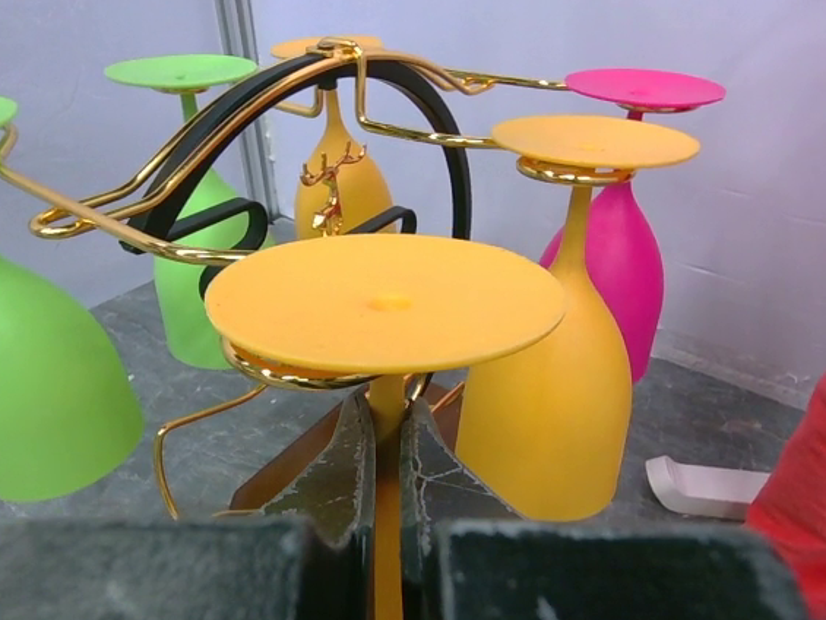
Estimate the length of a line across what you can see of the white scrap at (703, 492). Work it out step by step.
Actual size ≈ 3.4 cm
Edges: (700, 514), (707, 467)
Apparent size = √((707 − 700)² + (514 − 467)²) = 48 px
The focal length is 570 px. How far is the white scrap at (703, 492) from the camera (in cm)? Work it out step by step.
Depth = focal length × actual size / apparent size = 570 × 3.4 / 48 = 40.4 cm
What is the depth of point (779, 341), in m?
0.47
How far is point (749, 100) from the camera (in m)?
0.41
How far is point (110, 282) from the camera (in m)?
0.72
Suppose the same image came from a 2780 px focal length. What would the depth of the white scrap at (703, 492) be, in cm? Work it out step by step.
Depth = focal length × actual size / apparent size = 2780 × 3.4 / 48 = 196.9 cm
